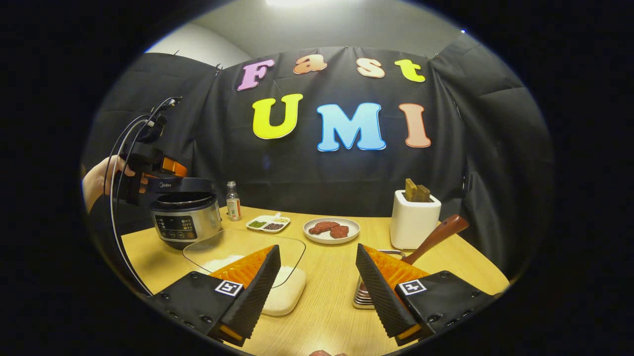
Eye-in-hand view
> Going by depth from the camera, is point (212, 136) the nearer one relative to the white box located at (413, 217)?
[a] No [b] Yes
[a]
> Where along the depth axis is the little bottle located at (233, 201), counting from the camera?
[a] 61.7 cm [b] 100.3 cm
[a]
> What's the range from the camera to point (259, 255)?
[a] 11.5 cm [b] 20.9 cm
[a]
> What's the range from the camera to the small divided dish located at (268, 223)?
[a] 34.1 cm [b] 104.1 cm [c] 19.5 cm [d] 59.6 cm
[d]
